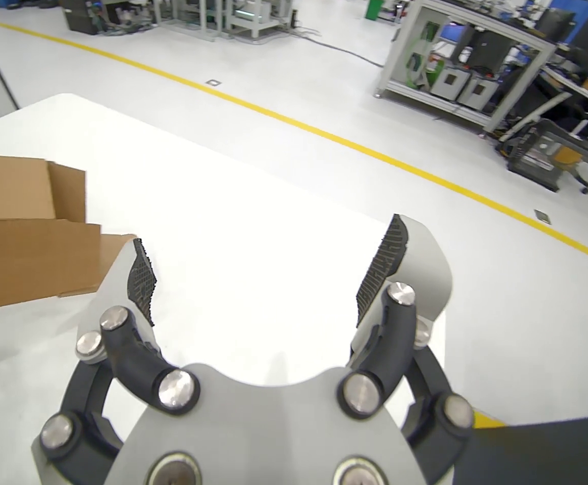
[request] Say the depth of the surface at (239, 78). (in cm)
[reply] About 226.7 cm.
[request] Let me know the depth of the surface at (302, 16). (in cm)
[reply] Estimated at 412.3 cm.
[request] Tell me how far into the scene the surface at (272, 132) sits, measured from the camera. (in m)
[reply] It's about 1.780 m away.
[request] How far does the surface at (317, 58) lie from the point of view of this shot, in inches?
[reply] About 115.5 in.
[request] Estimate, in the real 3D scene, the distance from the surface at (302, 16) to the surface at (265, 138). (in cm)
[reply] About 418.7 cm apart.
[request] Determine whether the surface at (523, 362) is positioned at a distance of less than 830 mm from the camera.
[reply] no
